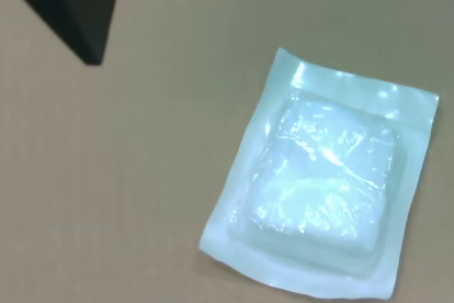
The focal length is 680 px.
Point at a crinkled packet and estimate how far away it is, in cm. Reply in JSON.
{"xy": [322, 179], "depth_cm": 23.4}
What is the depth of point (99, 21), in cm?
11.1
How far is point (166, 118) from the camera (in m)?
0.270
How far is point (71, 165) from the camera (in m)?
0.259
